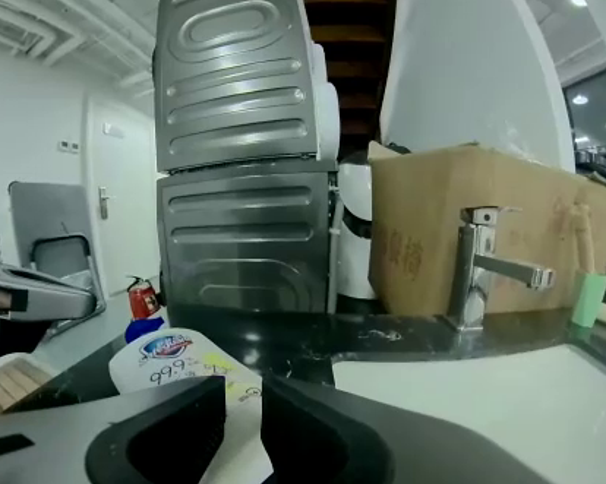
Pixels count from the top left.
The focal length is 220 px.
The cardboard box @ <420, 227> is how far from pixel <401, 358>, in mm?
315 mm
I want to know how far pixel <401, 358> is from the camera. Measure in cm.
The camera is 25.4 cm from pixel <401, 358>.
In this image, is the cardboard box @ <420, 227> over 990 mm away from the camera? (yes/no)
No
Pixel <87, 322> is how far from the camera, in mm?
The depth is 1092 mm.
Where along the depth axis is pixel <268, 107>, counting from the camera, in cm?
That's 55.4 cm.
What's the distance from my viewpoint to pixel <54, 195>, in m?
Looks like 0.976 m.
